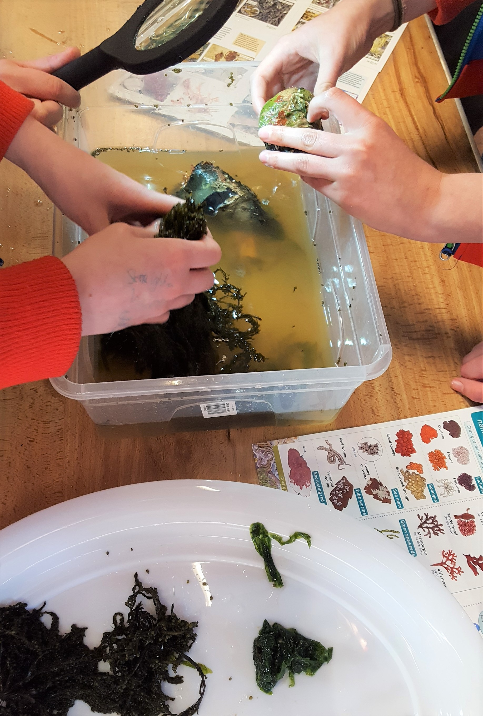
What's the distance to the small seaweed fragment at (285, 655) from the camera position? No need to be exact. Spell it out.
Forty-two centimetres.

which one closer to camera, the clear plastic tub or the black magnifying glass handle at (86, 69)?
The black magnifying glass handle.

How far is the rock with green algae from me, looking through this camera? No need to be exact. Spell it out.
Forty-nine centimetres.

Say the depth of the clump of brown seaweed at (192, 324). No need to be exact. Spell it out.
Fifty-one centimetres.

